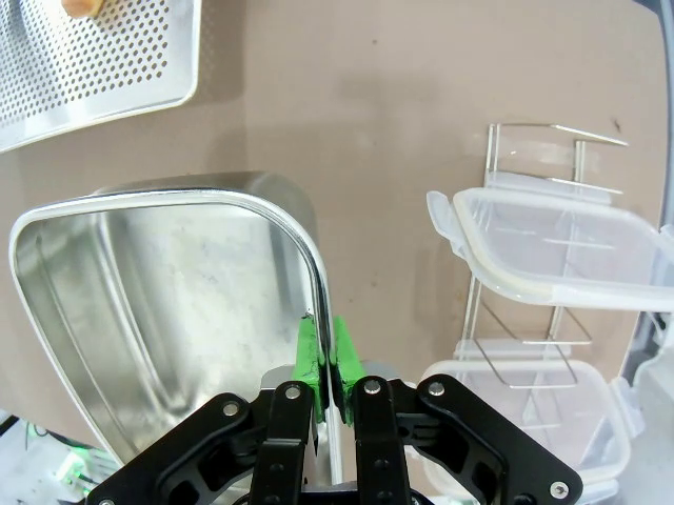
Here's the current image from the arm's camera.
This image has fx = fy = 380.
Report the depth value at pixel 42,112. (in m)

In camera coordinates, pixel 42,112 has a depth of 0.267 metres.

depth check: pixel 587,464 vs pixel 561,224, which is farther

Between pixel 587,464 and pixel 561,224, the one lying at greater depth is pixel 561,224.

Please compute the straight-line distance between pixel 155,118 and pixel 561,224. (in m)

The distance separating pixel 155,118 and pixel 561,224 is roughly 0.386 metres.

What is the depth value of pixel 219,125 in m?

Seen from the camera, pixel 219,125 lies at a depth of 0.308 metres.

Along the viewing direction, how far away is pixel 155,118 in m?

Seen from the camera, pixel 155,118 lies at a depth of 0.309 metres.

